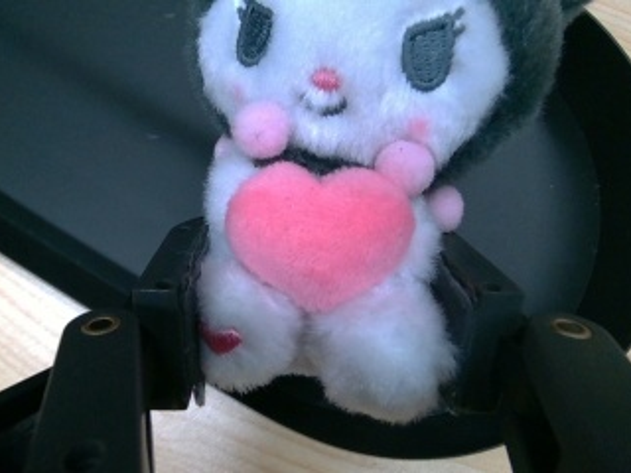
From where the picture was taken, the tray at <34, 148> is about 15.7 cm away.
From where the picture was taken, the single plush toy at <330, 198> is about 6.9 cm away.
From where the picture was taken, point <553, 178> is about 15.9 cm away.
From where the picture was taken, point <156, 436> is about 15.1 cm away.
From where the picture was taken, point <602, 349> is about 6.7 cm away.
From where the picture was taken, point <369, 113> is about 7.1 cm away.
